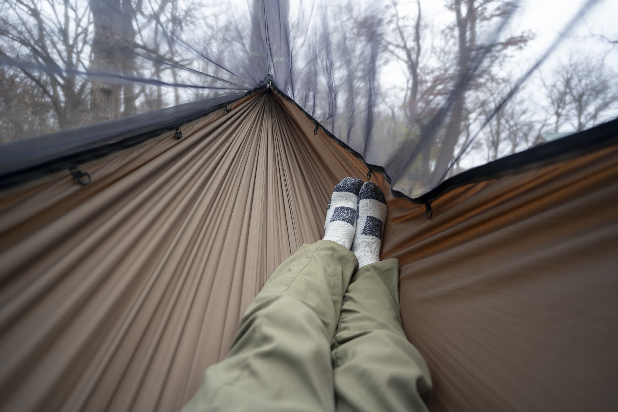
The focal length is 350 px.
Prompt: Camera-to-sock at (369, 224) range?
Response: 1053 mm

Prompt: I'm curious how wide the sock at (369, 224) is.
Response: 85 mm

